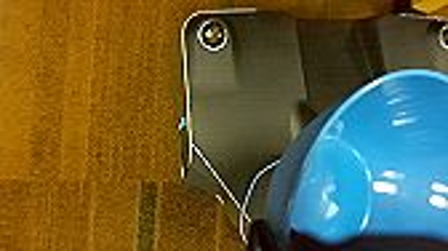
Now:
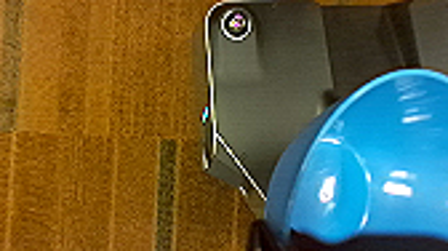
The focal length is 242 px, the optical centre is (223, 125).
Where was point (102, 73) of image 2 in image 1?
[79, 116]
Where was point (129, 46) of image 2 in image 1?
[108, 88]
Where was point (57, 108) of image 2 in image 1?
[30, 152]
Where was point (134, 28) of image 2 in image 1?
[113, 67]
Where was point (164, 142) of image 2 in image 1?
[144, 185]
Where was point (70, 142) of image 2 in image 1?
[44, 188]
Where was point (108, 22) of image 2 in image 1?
[85, 62]
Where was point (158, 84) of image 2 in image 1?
[139, 126]
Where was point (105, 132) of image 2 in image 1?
[82, 176]
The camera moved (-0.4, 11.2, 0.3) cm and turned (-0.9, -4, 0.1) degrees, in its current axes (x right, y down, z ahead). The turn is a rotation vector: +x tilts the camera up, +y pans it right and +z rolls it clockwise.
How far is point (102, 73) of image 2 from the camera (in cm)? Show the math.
In image 1: (79, 116)
Lens distortion: small
Corrected for the turn = (79, 116) rotated by (0.9, 4, -0.1) degrees = (101, 113)
Disparity in y = 113 − 73 = 40 px
Pixels from centre = 113 − 125 = -12 px
Depth = (focal length × move down − pixels from centre × move ahead) / disparity = (242 × 11.2 − (-12) × 0.3) / 40 = (2710.4 − (-3.6)) / 40 = 2714 / 40 = 67.8 cm
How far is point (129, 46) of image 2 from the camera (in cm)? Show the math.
In image 1: (108, 88)
Lens distortion: small
Corrected for the turn = (108, 88) rotated by (0.9, 4, -0.1) degrees = (128, 85)
Disparity in y = 85 − 46 = 39 px
Pixels from centre = 85 − 125 = -40 px
Depth = (focal length × move down − pixels from centre × move ahead) / disparity = (242 × 11.2 − (-40) × 0.3) / 39 = (2710.4 − (-12)) / 39 = 2722.4 / 39 = 69.8 cm
